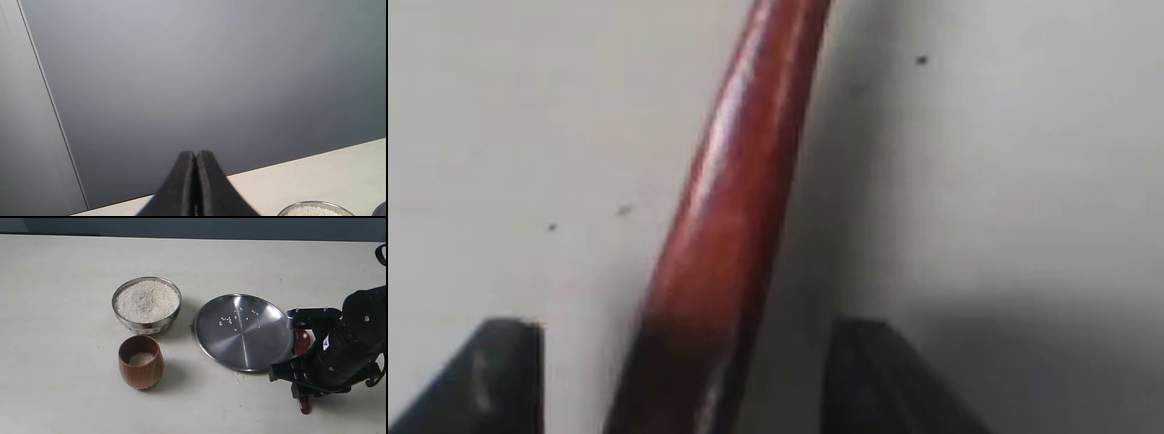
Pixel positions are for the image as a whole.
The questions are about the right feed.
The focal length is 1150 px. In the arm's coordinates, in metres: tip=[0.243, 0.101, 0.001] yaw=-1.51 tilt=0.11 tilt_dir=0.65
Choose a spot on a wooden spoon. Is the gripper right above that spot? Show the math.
Wooden spoon: at (769, 101)
Where the gripper would land: (689, 389)
Gap right in the image ~ 0.007 m
Gap up in the image ~ 0.032 m
Image right, in the arm's axes = (cos(yaw), sin(yaw)) = (cos(-1.51), sin(-1.51)) = (0.061, -0.998)
Image up, in the arm's axes = (-sin(yaw), cos(yaw)) = (0.998, 0.061)
Move = gap right * image right + gap up * image up = 0.007 * (0.061, -0.998) + 0.032 * (0.998, 0.061) = (0.032, -0.005) m
New position = tip + move = (0.243, 0.101) + (0.032, -0.005) = (0.275, 0.096) m
Length of the move = sqrt(0.032**2 + (-0.005)**2) = 0.032 m
Lined up (within 0.02 m)? 0.032 >= 0.02, so no
